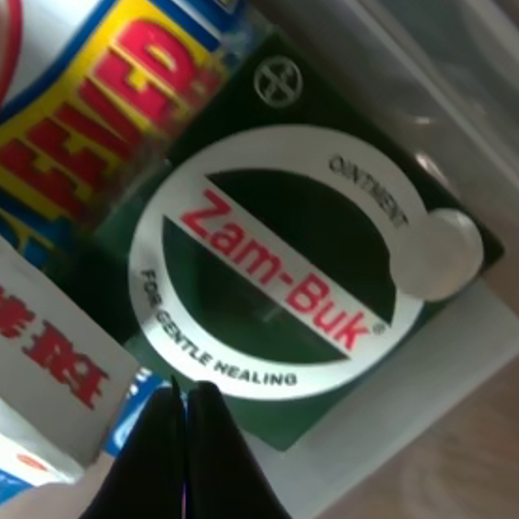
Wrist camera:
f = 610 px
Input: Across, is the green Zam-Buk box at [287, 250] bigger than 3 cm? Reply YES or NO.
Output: YES.
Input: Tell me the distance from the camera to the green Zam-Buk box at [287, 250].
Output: About 11.7 cm.
